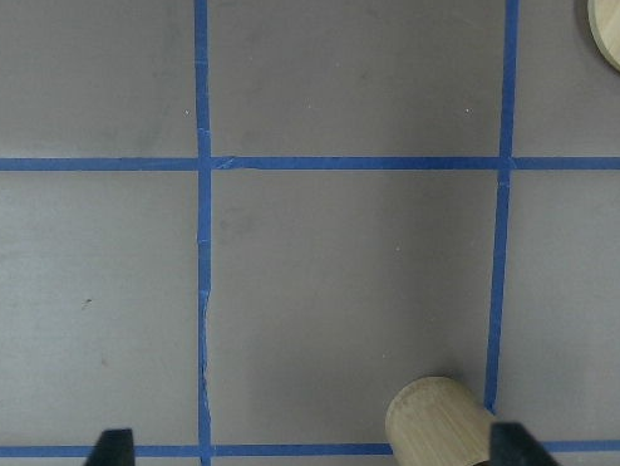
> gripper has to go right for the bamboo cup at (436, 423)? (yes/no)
Yes.
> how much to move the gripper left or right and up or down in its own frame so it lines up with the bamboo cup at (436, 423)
Right 109 millimetres and down 105 millimetres.
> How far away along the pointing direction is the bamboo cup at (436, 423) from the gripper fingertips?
246 millimetres.
